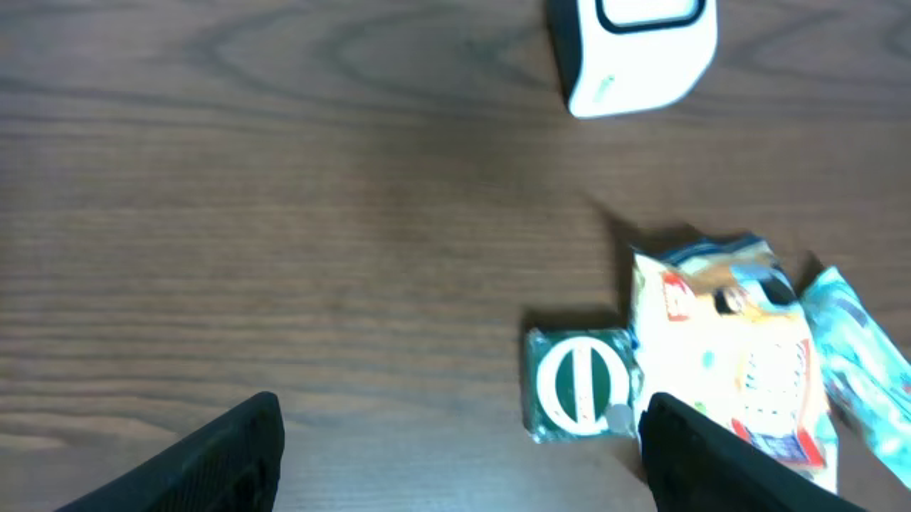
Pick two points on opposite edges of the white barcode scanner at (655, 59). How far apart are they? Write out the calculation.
Physical size ≈ 9.7 cm
Opposite edges: (557, 59), (711, 59)
Size in the image = 711 - 557 = 154 px
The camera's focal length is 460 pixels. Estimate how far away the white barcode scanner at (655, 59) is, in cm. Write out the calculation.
Distance = focal length · physical size / size in the image = 460 · 9.7 / 154 = 29.0 cm
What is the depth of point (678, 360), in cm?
26.0
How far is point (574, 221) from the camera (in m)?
0.317
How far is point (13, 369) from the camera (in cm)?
27.2
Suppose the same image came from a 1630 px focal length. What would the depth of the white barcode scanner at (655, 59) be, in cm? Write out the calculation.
Distance = focal length · physical size / size in the image = 1630 · 9.7 / 154 = 102.7 cm
